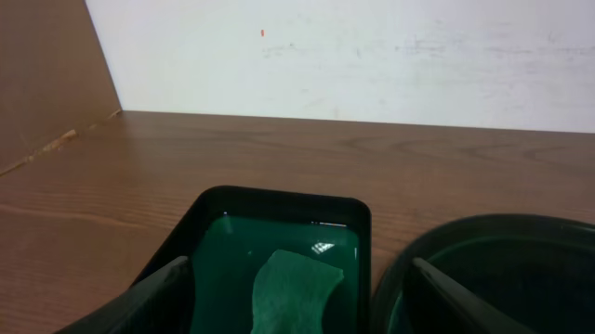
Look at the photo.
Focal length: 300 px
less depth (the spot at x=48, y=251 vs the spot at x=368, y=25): the spot at x=48, y=251
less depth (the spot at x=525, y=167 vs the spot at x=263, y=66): the spot at x=525, y=167
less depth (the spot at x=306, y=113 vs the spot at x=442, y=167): the spot at x=442, y=167
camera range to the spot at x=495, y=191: 39.6 cm
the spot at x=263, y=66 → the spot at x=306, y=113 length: 12.2 cm
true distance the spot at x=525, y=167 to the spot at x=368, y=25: 32.9 cm
